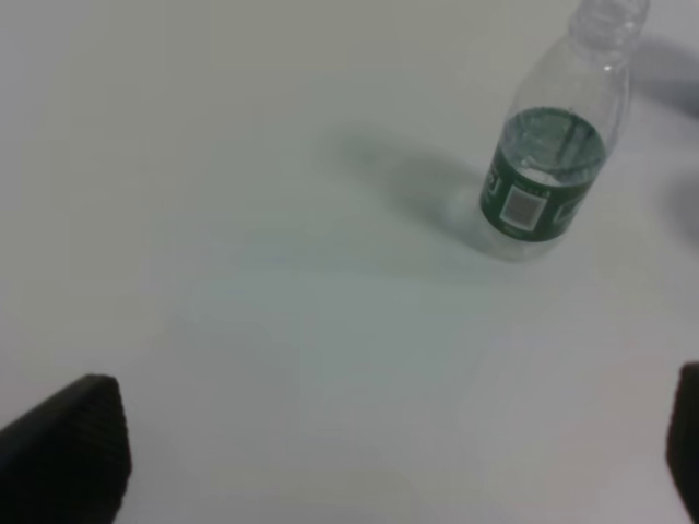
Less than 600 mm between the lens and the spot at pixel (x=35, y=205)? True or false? True
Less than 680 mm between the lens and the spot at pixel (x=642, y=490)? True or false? True
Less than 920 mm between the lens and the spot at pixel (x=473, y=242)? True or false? True
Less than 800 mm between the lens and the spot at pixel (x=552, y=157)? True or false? True
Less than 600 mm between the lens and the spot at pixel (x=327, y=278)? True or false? True
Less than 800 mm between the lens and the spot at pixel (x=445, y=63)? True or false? True
